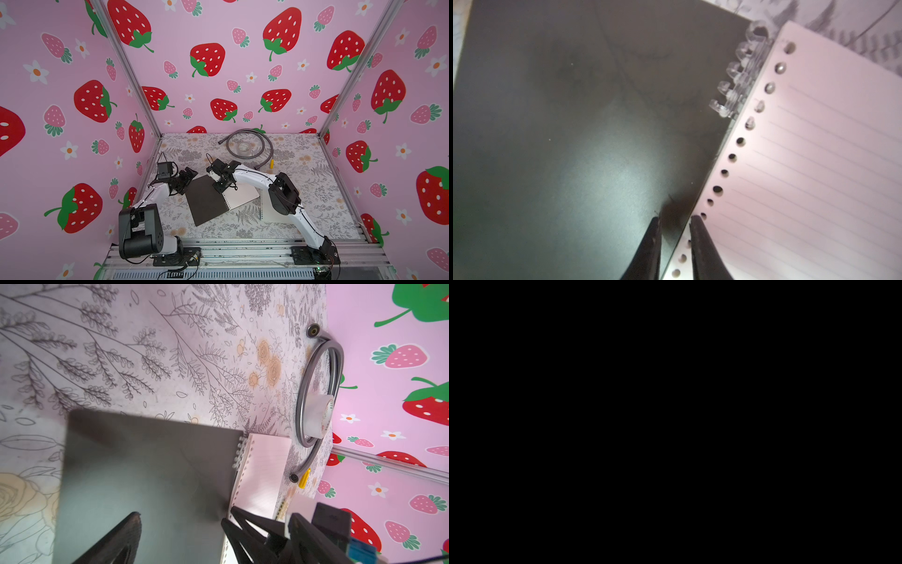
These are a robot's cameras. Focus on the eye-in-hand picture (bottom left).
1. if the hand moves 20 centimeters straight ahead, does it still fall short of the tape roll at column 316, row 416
Yes.
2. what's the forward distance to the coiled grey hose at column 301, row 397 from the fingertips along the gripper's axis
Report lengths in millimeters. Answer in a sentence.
For the fingertips to be even with the coiled grey hose at column 301, row 397, the arm must advance 263 millimeters.
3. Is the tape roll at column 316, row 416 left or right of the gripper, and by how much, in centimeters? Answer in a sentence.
The left-right offset of the tape roll at column 316, row 416 with respect to the end effector is 21.9 centimeters right.
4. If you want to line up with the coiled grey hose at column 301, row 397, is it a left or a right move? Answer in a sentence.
Aligning the TCP with the coiled grey hose at column 301, row 397 requires a shift to the right.
